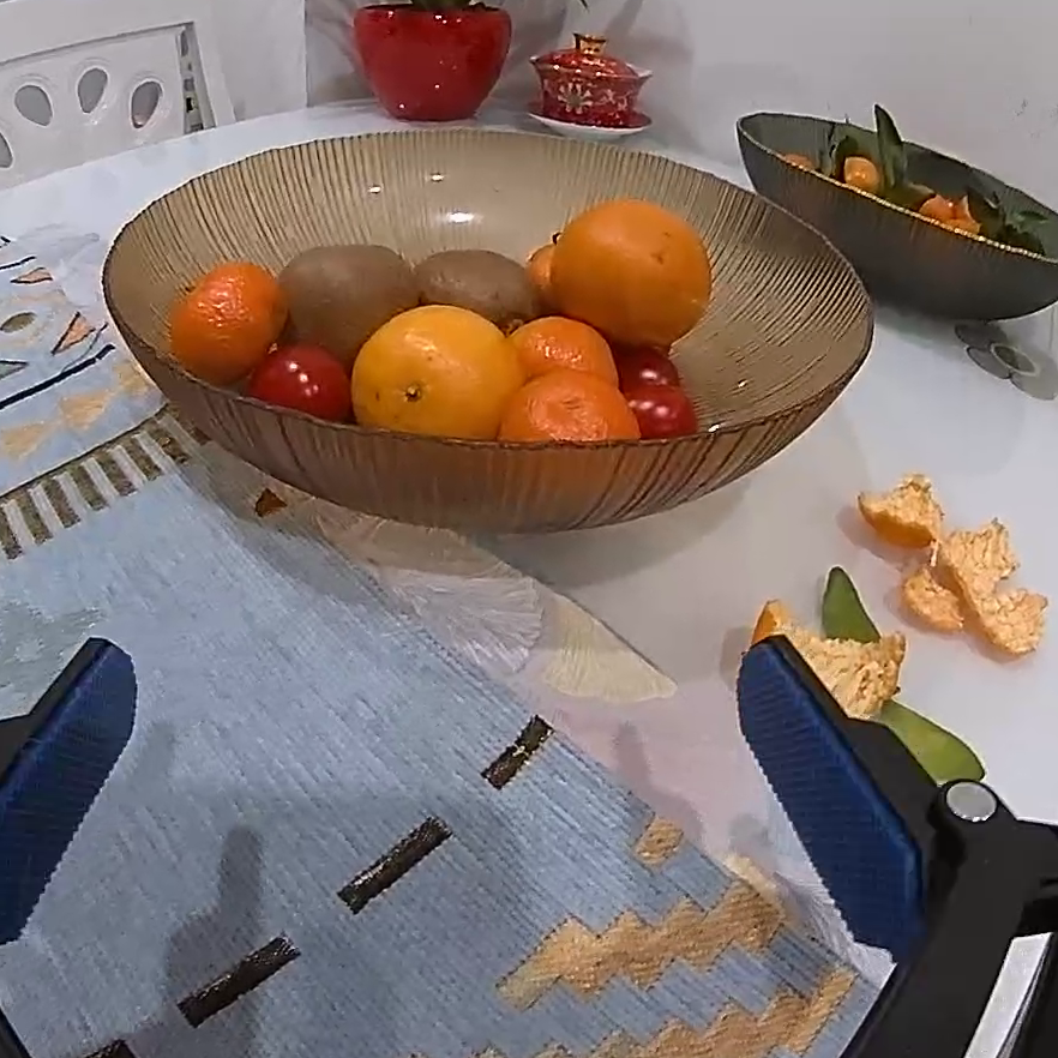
[request] For the red plant pot at (425, 62), the stationary target, which direction must the big orange at (631, 268) be moved horizontally in the image?
[reply] left
[request] Ignoring horizontal offset, is the red plant pot at (425, 62) down or up from the big orange at (631, 268) in the frame?
[reply] up
[request] Seen from the camera, does the big orange at (631, 268) appear closer or farther than the red plant pot at (425, 62)?
[reply] closer
[request] Someone wants to drag the big orange at (631, 268) to the kiwi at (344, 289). Do they drag it right or left in the picture?
[reply] left
[request] To be at the red plant pot at (425, 62), must the kiwi go farther from the camera or closer to it?
[reply] farther
